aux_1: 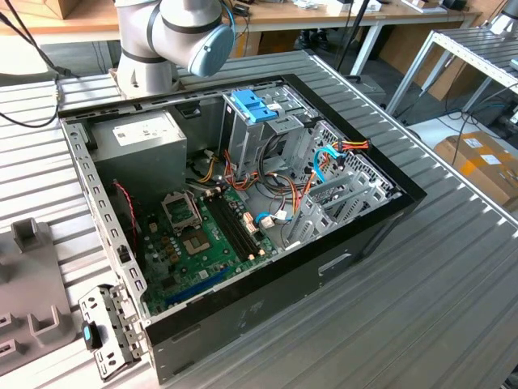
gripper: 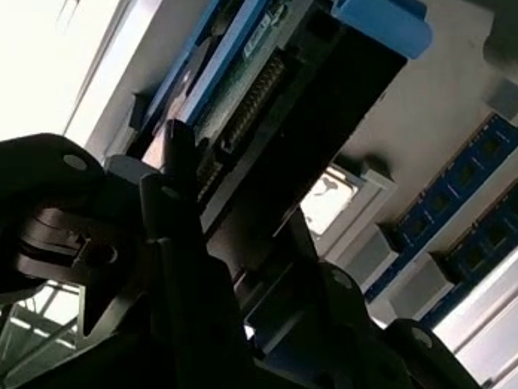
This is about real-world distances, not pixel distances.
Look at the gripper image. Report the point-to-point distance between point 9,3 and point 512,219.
254mm.

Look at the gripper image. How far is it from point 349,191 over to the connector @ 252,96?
171mm.

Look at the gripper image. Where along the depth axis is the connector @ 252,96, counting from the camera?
125mm.

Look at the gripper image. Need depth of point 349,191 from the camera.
289mm.

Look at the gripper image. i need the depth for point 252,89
126mm.

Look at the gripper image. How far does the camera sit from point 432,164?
300mm.

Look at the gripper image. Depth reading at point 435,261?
319mm.

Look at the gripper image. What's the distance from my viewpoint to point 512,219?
300mm.

